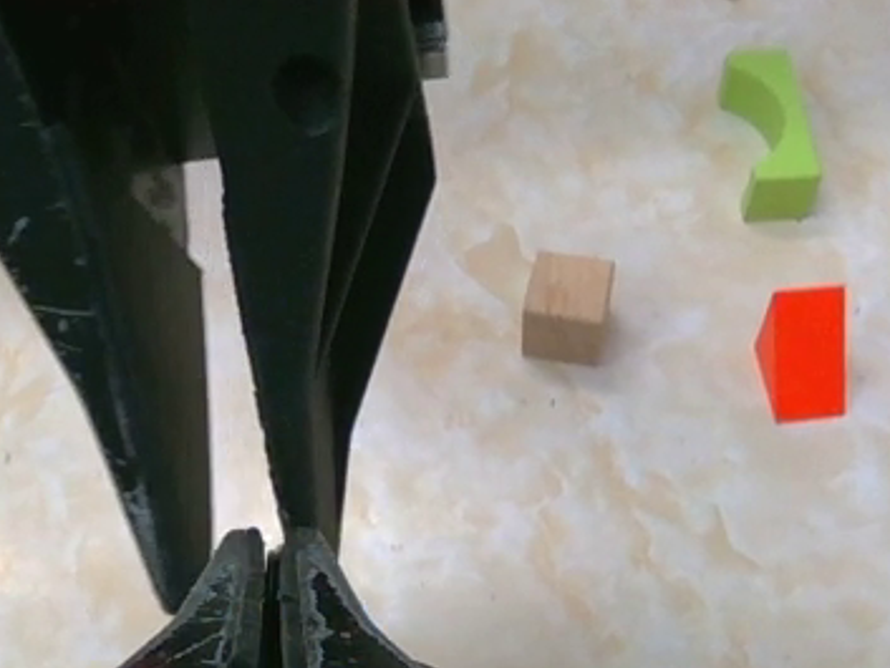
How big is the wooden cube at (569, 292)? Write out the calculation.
Physical span ≈ 4.0 cm
Opposite edges: (562, 360), (573, 255)
Span in the image = √((573 − 562)² + (360 − 255)²) = 106 px
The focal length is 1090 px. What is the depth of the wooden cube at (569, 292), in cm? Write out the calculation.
Depth = focal length × physical span ÷ span in the image = 1090 × 4.0 ÷ 106 = 41.1 cm
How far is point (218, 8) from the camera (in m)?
0.112
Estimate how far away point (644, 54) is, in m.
0.512
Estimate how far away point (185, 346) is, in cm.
17.5
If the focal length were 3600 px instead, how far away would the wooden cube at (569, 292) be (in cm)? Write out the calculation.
Depth = focal length × physical span ÷ span in the image = 3600 × 4.0 ÷ 106 = 135.8 cm
